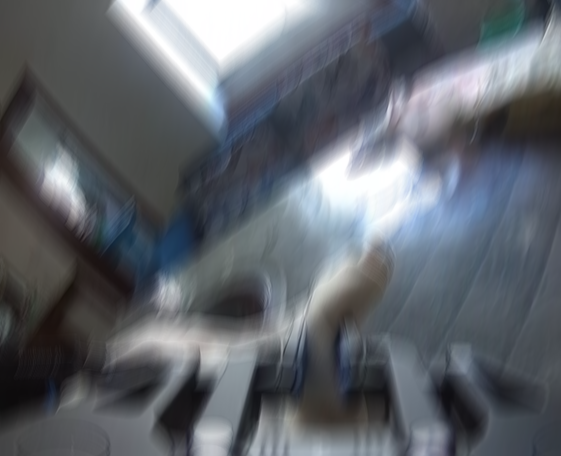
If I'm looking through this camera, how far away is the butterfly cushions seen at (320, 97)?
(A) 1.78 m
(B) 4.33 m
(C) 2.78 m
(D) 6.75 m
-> (A) 1.78 m
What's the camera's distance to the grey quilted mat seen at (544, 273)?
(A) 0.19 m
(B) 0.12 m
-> (A) 0.19 m
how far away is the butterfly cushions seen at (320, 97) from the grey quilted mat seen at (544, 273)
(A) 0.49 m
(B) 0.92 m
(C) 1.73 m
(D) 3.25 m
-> (C) 1.73 m
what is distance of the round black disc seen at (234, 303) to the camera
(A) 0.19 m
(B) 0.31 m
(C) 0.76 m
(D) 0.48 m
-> (D) 0.48 m
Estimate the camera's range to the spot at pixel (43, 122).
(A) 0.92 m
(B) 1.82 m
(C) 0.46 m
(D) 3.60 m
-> (D) 3.60 m
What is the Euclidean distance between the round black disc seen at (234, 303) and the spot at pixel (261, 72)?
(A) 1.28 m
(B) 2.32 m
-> (B) 2.32 m
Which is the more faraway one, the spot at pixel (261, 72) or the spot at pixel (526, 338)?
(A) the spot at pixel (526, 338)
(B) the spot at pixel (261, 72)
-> (B) the spot at pixel (261, 72)
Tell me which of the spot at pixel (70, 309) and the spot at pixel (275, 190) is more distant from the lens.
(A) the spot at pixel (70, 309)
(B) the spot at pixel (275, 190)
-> (A) the spot at pixel (70, 309)
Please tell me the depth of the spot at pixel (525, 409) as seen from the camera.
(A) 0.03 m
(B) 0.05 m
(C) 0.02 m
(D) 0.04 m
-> (B) 0.05 m
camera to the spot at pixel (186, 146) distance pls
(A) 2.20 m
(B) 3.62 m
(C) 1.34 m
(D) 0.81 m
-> (A) 2.20 m
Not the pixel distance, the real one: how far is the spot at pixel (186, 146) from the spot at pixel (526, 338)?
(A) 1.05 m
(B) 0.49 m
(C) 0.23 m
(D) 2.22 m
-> (D) 2.22 m
